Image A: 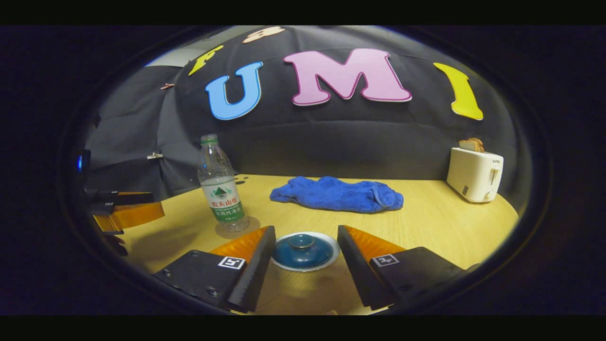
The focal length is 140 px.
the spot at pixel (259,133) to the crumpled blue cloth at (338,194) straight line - 0.43 m.
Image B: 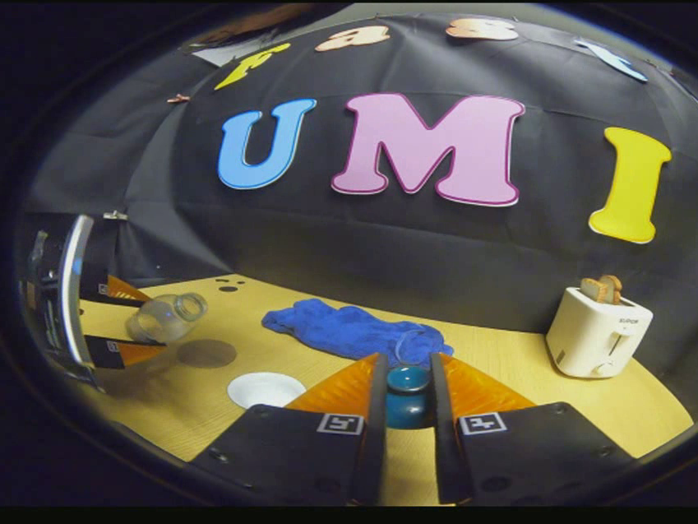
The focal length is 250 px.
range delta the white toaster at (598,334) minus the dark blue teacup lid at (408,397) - 0.11 m.
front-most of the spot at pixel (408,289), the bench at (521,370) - The bench at (521,370).
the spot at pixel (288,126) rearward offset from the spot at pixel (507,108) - 0.21 m.
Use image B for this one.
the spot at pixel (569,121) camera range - 0.25 m.
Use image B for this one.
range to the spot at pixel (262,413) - 0.07 m.
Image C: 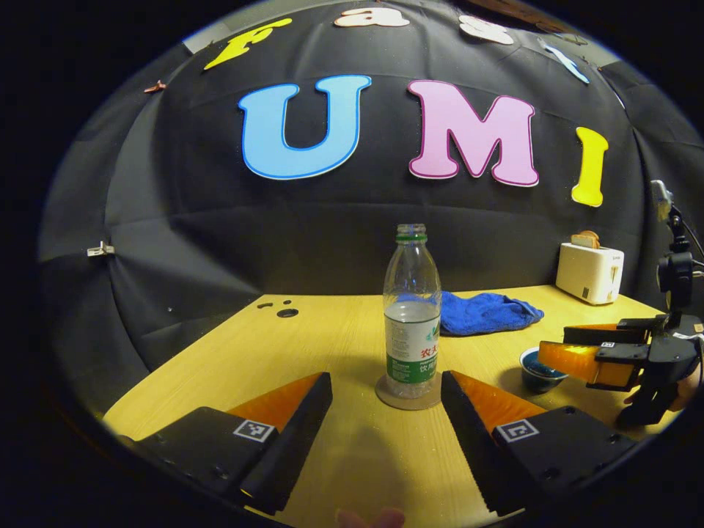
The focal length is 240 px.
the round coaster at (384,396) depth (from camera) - 0.24 m.
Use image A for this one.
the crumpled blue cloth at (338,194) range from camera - 0.35 m.
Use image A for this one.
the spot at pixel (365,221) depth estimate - 0.26 m.
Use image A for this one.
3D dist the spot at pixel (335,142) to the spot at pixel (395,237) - 0.39 m.
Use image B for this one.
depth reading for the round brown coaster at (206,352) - 0.34 m.
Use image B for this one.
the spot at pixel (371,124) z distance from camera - 0.45 m.
